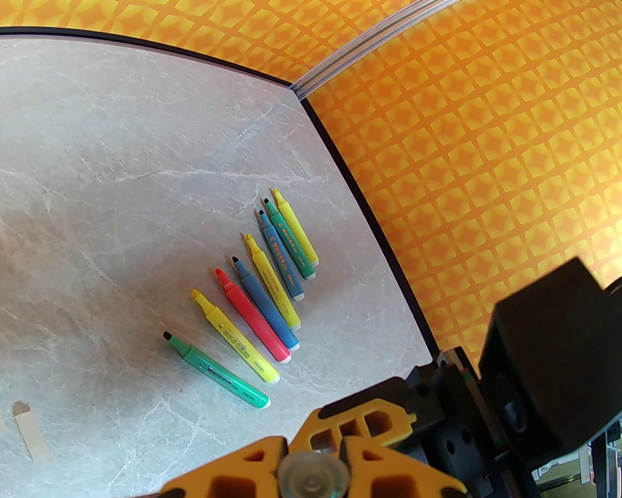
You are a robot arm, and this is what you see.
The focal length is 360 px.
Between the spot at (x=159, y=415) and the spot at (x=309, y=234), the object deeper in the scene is the spot at (x=309, y=234).
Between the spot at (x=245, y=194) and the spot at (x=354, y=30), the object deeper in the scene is the spot at (x=354, y=30).
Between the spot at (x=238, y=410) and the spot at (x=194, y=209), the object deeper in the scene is the spot at (x=194, y=209).
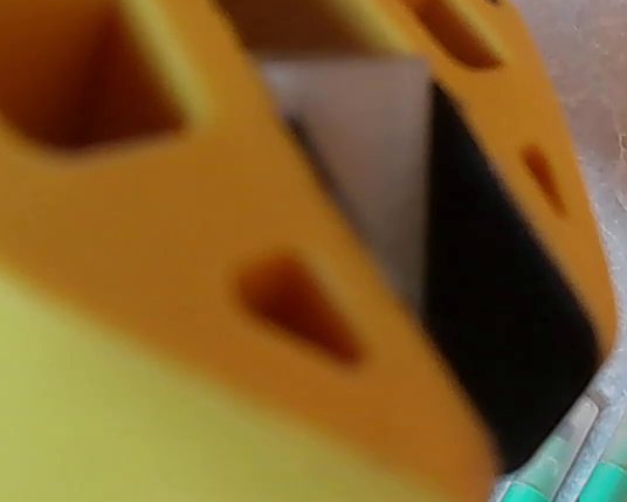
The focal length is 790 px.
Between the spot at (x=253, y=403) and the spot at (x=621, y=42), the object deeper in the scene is the spot at (x=621, y=42).
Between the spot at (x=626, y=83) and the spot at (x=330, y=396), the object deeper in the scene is the spot at (x=626, y=83).
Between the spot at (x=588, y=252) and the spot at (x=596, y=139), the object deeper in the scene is the spot at (x=596, y=139).
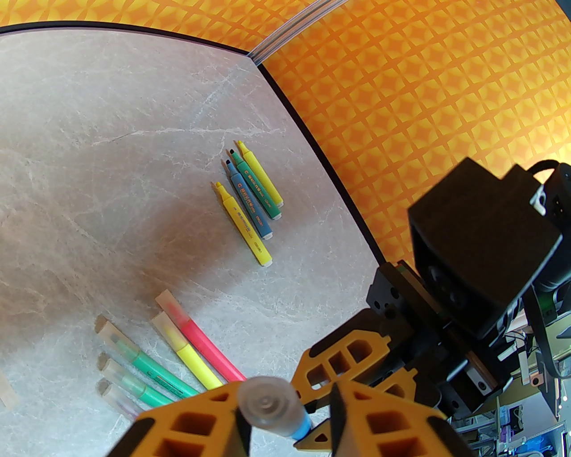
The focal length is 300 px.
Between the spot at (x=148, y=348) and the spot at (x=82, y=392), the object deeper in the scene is the spot at (x=148, y=348).
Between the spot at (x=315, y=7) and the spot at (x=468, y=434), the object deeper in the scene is the spot at (x=468, y=434).
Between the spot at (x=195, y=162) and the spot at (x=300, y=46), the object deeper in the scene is the spot at (x=300, y=46).
